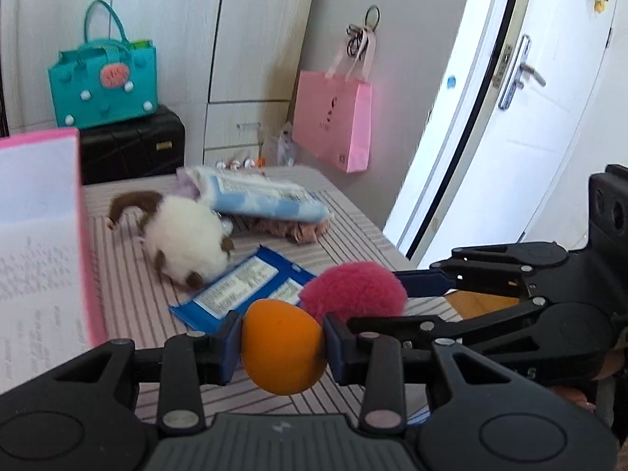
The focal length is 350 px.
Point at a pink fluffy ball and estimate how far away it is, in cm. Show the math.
Position in the image: (363, 289)
Opposite edges: (300, 298), (402, 285)
Apparent span = √((402 − 300)² + (298 − 285)²) = 103 px
True span ≈ 6.2 cm
Distance from the camera = focal length × true span / apparent span = 350 × 6.2 / 103 = 21.1 cm
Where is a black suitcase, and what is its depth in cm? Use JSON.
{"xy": [143, 147], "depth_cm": 89.7}
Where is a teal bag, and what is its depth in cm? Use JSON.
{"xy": [101, 82], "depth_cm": 74.2}
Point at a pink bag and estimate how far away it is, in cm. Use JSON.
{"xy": [332, 107], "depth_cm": 98.4}
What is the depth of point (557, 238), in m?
1.267
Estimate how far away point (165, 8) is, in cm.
84.8
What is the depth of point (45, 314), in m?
0.251
